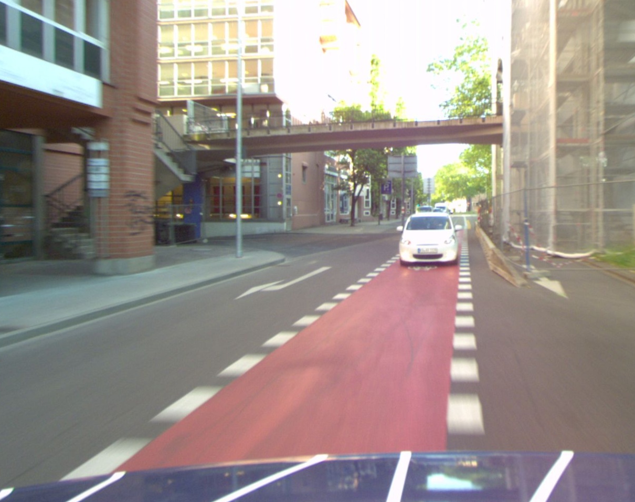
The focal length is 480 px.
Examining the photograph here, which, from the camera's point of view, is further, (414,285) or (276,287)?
(276,287)

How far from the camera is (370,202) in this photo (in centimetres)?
5708

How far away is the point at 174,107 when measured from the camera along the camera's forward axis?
3501 cm

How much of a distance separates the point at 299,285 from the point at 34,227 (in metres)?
8.37

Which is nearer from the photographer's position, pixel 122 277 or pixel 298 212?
pixel 122 277

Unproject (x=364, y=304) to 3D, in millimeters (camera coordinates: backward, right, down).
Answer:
(-8758, 939, 955)

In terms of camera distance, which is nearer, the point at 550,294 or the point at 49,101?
the point at 550,294

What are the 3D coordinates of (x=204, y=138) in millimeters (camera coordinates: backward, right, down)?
(-25083, -5360, -5662)

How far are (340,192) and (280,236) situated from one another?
16913mm

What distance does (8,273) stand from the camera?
44.9ft

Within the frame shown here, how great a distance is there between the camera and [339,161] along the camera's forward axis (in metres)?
45.2

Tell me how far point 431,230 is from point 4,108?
10.9 m

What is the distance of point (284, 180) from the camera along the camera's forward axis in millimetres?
36531

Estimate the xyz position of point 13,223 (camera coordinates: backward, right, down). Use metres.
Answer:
(-14.50, -7.83, -0.79)

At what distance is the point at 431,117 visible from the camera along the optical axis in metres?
21.6

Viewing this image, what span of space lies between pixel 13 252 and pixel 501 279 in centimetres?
1446

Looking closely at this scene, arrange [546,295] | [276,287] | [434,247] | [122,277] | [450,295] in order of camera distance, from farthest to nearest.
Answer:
[434,247] → [122,277] → [276,287] → [450,295] → [546,295]

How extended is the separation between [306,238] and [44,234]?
1420cm

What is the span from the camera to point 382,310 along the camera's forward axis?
26.8ft

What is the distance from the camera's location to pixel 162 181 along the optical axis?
1665 centimetres

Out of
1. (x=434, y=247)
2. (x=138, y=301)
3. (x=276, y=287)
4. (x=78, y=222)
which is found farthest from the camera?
(x=78, y=222)

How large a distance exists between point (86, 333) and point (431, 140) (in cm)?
1844

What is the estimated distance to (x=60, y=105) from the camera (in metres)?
10.3
